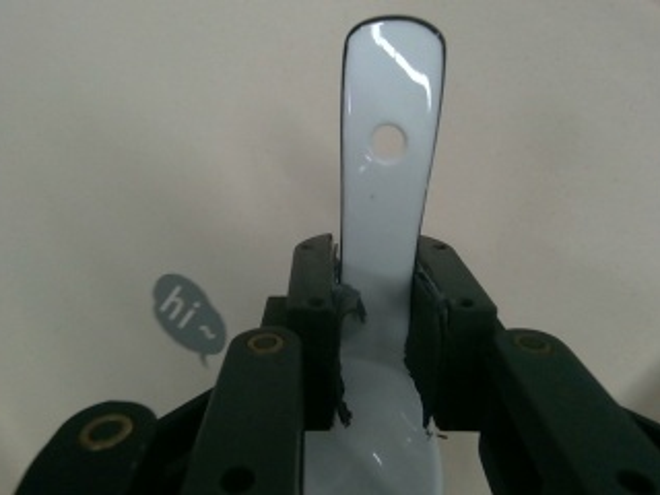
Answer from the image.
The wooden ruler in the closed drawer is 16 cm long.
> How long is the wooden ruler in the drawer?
16 cm
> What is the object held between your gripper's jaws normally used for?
Scooping or serving food
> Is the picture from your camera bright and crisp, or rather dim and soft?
It is rather dim and slightly soft.
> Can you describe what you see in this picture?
A black two-jaw gripper holds a glossy white spoon-like utensil with a dark rim and a hole in its handle, above a plain pale surface with a grey speech bubble on it.
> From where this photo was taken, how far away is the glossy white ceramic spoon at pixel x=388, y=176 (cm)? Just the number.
8.4
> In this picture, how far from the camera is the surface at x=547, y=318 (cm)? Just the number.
12.9
